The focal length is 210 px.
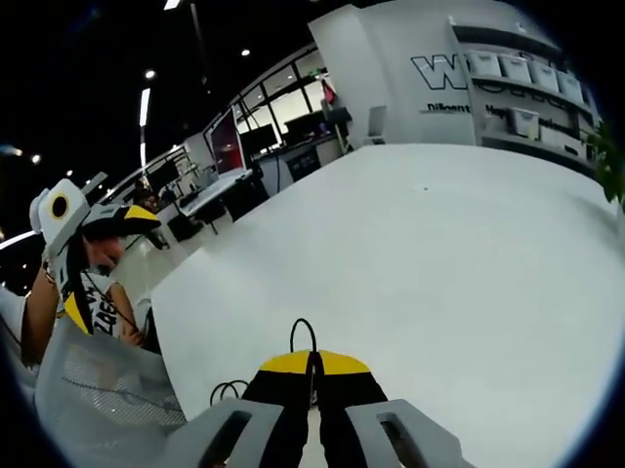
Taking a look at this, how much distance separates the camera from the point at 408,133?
5.570ft

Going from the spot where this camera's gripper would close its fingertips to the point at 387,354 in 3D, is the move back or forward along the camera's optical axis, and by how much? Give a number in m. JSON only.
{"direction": "forward", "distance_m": 0.044}

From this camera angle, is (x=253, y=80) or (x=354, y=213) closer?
(x=354, y=213)

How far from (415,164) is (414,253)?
455mm

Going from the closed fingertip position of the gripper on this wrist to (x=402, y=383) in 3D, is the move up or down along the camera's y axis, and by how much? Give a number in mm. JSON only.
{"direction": "down", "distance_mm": 56}

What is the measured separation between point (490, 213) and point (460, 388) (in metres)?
0.316

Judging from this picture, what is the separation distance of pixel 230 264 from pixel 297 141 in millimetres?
2113

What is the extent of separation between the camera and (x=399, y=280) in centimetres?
23.8

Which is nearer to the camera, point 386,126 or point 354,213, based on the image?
point 354,213

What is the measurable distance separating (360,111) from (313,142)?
26.14 inches

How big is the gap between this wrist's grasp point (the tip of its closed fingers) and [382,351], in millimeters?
85

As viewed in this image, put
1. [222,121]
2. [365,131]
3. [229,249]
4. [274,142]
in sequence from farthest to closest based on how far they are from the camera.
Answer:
[274,142]
[365,131]
[222,121]
[229,249]

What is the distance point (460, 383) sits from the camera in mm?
116

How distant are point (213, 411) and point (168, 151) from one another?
19.111ft

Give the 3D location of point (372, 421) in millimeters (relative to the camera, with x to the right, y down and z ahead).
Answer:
(17, 52, 44)

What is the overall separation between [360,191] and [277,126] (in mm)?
3691

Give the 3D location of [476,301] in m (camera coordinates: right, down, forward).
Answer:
(0.178, 0.058, 0.172)

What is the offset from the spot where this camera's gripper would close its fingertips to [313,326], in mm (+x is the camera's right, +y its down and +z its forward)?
(-5, 26, 98)

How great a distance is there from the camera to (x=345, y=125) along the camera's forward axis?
83.01 inches

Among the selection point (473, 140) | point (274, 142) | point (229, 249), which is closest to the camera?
point (229, 249)

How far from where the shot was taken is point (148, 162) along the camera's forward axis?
3.599 meters

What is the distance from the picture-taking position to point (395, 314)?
0.666 ft

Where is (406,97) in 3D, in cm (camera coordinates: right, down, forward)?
(95.6, -157.7, 157.4)

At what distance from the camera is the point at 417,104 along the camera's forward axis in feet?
5.153

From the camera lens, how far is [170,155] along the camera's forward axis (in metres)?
3.879

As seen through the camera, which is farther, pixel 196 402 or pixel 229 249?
pixel 229 249

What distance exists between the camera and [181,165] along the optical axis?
4.064 m
